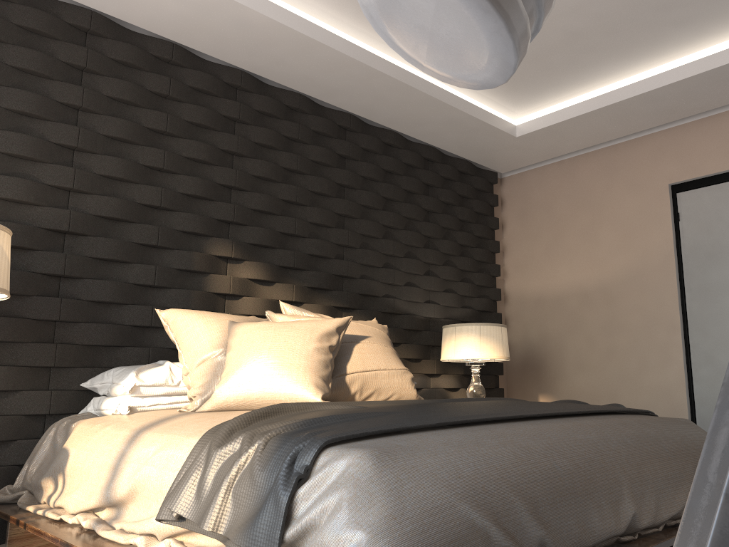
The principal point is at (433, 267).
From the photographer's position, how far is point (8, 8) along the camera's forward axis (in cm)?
277

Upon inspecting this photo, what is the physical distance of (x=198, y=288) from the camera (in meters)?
3.25

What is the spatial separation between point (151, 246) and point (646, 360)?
3215 mm

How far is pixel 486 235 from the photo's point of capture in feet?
16.6

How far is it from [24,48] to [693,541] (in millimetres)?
3367

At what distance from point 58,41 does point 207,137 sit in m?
0.79

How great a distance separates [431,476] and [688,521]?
1174 mm

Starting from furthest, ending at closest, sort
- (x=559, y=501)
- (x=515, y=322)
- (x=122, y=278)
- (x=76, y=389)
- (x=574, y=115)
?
1. (x=515, y=322)
2. (x=574, y=115)
3. (x=122, y=278)
4. (x=76, y=389)
5. (x=559, y=501)

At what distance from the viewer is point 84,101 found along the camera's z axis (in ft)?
9.60

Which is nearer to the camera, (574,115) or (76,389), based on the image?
(76,389)

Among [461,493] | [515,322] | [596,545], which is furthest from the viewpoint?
[515,322]

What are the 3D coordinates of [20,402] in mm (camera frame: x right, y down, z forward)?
(-1712, 561, 2594)

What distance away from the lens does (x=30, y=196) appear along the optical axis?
107 inches

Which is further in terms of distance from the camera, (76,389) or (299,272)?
(299,272)

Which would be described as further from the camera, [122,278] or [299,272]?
[299,272]

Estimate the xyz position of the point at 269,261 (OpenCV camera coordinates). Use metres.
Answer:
(-0.94, -0.04, 3.58)

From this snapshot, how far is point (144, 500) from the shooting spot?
1.86 m

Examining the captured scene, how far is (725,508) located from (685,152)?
15.0 ft

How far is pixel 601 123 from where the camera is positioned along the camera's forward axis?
437cm

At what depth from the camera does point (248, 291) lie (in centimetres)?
345

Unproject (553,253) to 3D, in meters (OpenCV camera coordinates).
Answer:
(0.96, -0.11, 4.99)

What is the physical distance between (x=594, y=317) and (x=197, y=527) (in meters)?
3.60

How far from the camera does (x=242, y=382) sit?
2269 mm
